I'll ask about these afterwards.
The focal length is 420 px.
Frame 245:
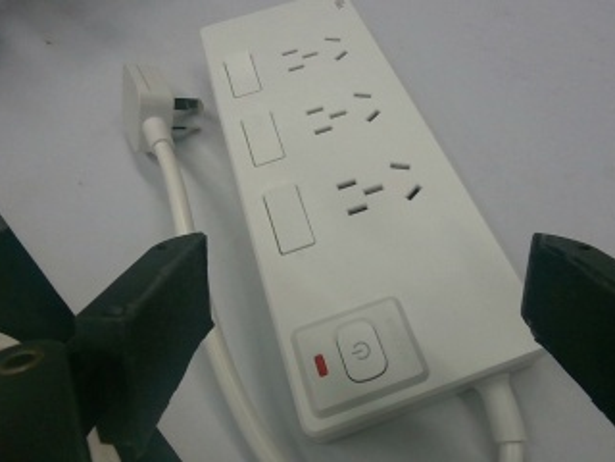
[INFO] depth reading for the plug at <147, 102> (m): 0.19
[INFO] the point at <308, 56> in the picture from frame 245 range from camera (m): 0.21
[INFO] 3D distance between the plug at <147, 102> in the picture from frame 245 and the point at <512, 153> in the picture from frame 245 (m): 0.17
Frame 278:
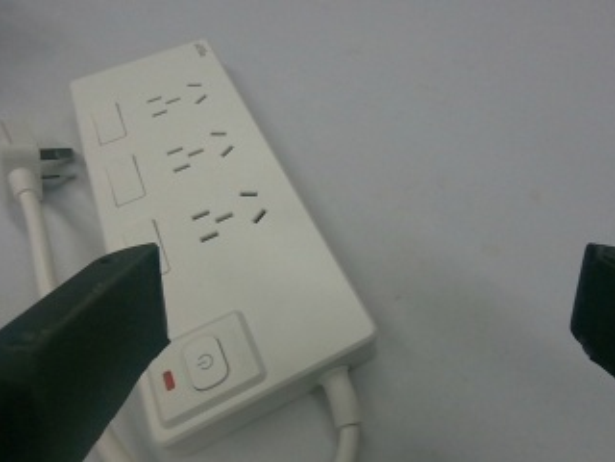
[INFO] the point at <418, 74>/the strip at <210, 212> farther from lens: point at <418, 74>
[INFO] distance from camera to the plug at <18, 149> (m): 0.21
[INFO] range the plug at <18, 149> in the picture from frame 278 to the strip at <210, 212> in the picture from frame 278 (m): 0.10
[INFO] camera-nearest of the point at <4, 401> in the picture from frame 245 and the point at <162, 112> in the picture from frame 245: point at <4, 401> in the picture from frame 245
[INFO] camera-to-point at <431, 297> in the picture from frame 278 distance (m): 0.18
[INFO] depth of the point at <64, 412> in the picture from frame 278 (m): 0.06
